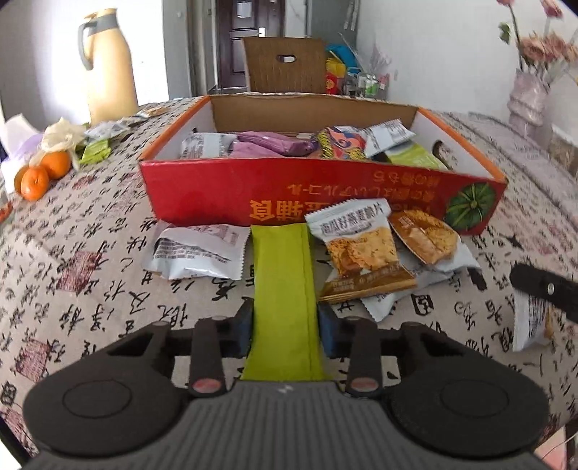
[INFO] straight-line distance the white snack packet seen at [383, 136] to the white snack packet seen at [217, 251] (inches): 8.5
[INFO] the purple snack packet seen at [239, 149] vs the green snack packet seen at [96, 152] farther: green snack packet
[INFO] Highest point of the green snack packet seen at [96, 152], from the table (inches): 0.8
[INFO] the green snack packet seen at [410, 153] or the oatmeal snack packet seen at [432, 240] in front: oatmeal snack packet
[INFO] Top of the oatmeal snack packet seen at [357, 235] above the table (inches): 1.6
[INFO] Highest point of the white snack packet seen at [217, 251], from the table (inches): 1.1
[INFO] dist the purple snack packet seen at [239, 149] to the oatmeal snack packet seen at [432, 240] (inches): 7.4
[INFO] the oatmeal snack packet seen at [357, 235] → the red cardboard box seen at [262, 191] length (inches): 3.0
